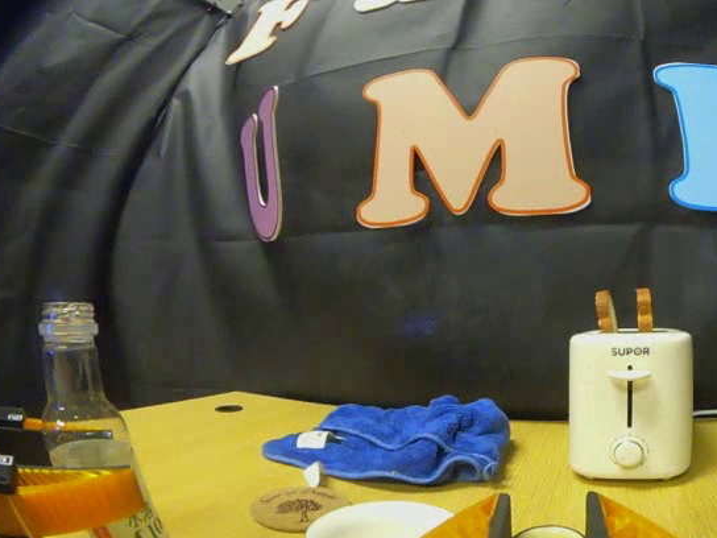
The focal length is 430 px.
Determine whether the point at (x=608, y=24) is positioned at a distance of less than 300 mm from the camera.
Nope.
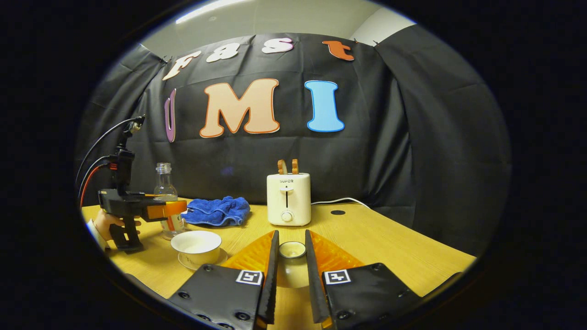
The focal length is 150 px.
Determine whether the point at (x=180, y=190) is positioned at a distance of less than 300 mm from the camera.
Nope.
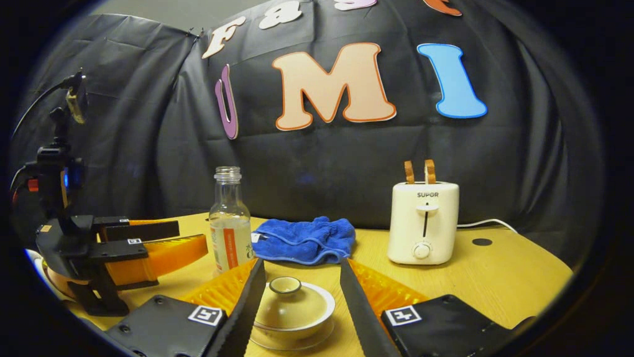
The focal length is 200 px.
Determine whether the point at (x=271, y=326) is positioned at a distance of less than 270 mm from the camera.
Yep.
